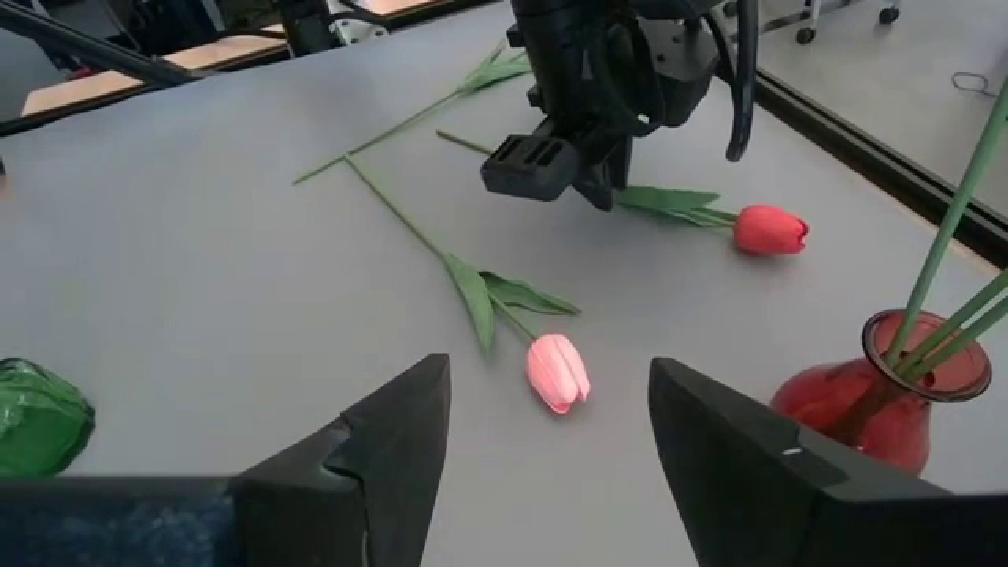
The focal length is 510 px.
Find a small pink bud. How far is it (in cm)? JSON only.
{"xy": [558, 375], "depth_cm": 29.3}
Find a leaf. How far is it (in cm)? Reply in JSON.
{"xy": [515, 292], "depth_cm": 35.6}
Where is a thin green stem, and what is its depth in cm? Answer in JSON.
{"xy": [369, 181], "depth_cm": 45.8}
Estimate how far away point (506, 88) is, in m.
0.534
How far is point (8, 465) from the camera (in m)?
0.289
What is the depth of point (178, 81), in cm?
55.3
